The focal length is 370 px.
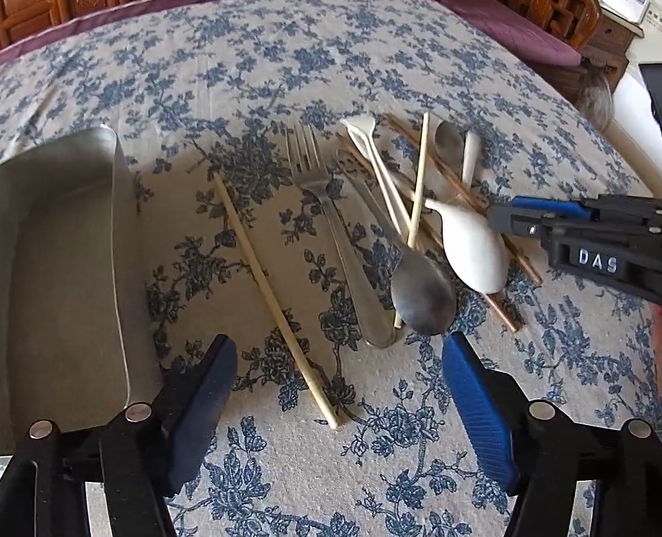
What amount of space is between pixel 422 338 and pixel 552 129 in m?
0.331

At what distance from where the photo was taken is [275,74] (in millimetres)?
345

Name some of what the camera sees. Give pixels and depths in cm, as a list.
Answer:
- metal spoon [421, 299]: 21.2 cm
- metal fork [317, 193]: 25.5 cm
- white ceramic spoon [474, 248]: 21.3 cm
- empty metal tray [40, 280]: 19.5 cm

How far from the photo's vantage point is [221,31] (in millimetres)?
406

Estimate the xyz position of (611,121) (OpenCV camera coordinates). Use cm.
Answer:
(139.7, -70.8, 130.1)

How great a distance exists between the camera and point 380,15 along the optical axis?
1.606 ft

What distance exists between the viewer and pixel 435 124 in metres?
0.323

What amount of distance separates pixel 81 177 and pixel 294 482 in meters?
0.256

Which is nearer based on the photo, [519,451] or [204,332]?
[519,451]

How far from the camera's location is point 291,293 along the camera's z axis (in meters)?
0.214

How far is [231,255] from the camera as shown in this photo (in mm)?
224

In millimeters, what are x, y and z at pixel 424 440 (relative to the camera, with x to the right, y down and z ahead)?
(49, 92, 175)

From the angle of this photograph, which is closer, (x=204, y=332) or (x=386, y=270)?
(x=204, y=332)

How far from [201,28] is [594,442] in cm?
57.6

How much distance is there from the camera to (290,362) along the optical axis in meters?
0.193

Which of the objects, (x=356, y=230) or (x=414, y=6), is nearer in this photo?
(x=356, y=230)

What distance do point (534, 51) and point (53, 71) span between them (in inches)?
44.80

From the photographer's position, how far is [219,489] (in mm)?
152
